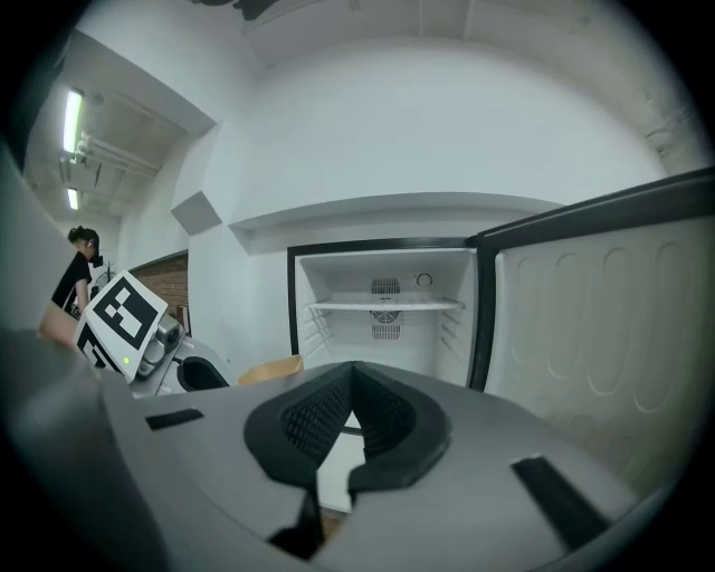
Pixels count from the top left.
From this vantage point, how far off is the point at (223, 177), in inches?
Estimated at 26.4 in.
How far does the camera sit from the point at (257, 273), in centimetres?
The depth is 87.8 cm.
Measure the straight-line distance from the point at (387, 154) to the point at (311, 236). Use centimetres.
Best guess: 49.9 cm.
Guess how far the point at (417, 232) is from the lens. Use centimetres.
69.4 cm from the camera.
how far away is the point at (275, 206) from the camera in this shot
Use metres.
That's 0.665 m.
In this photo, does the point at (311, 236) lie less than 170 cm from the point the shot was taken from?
yes
